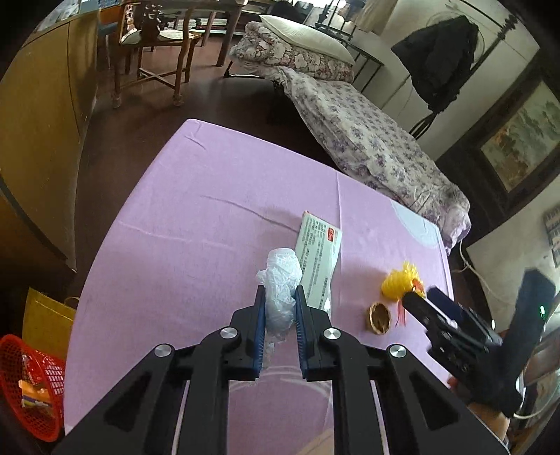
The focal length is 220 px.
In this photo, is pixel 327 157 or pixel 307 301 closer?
pixel 307 301

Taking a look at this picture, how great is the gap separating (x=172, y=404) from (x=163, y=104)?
1407 mm

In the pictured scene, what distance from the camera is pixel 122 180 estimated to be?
0.677m

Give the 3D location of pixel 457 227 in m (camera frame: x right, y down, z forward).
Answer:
(0.633, -0.039, 0.583)

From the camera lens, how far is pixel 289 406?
13.5 centimetres

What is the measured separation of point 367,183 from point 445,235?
1.159 ft

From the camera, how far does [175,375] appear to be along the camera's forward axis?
60mm

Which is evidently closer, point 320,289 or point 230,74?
point 320,289

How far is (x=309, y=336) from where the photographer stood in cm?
7.7

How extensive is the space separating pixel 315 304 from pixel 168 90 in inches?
60.87

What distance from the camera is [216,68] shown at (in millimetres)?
1361

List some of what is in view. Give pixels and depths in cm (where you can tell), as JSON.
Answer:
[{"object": "red basket", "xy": [32, 382]}, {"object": "crumpled plastic bag", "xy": [280, 298], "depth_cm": 11.6}]

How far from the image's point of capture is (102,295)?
122 mm

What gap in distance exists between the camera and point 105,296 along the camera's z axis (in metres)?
0.123

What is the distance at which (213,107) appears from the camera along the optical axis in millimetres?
1066

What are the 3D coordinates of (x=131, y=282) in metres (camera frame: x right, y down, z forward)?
(-0.118, 0.035, 0.138)

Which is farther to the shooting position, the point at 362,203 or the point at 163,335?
the point at 362,203

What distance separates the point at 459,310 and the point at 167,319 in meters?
0.284
